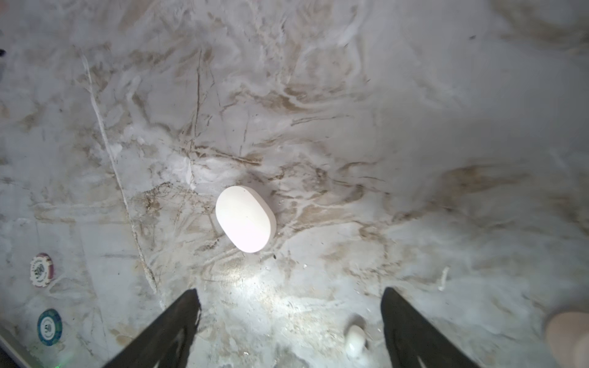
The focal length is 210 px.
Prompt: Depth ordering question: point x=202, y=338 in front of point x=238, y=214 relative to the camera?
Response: no

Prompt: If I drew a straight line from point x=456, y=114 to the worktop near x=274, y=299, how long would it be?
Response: about 21.7cm

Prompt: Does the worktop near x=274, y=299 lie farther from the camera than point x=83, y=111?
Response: no

